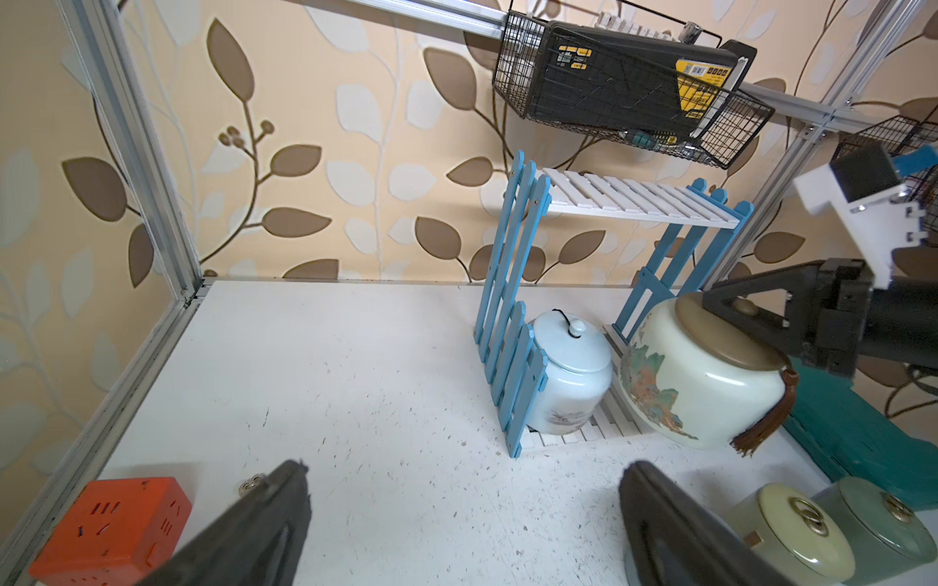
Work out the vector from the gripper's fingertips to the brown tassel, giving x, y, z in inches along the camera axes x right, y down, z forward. (11.1, 2.8, 8.5)
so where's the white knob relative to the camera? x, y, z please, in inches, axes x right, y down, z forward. (5.1, 1.5, 15.2)
